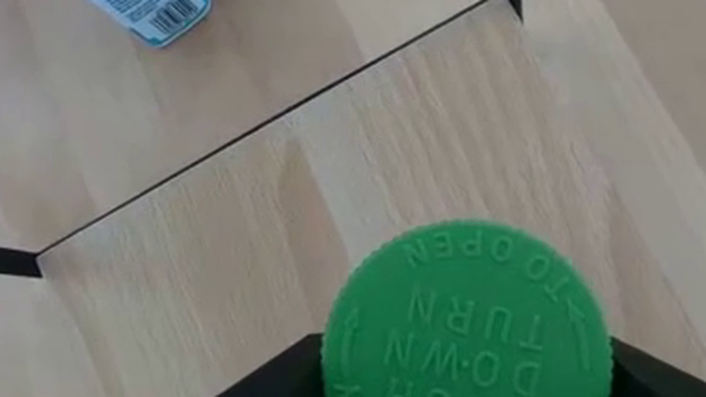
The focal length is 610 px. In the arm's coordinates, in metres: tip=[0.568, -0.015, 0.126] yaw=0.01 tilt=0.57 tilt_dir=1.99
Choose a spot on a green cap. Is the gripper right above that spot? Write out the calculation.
Green cap: at (468, 355)
Spot straight below the gripper: (467, 364)
Error right in the picture ≈ 0.003 m
Error up in the picture ≈ 0.002 m
Picture right, in the arm's axes = (cos(yaw), sin(yaw)) = (cos(0.01), sin(0.01)) = (1.000, 0.010)
Picture up, in the arm's axes = (-sin(yaw), cos(yaw)) = (-0.010, 1.000)
Move = error right × picture right + error up × picture up = 0.003 × (1.000, 0.010) + 0.002 × (-0.010, 1.000) = (0.003, 0.002) m
Target = tip + move = (0.568, -0.015) + (0.003, 0.002) = (0.571, -0.013) m
Distance to move = √(0.003² + 0.002²) = 0.004 m
Lined up (within 0.02 m)? 0.004 < 0.02, so yes
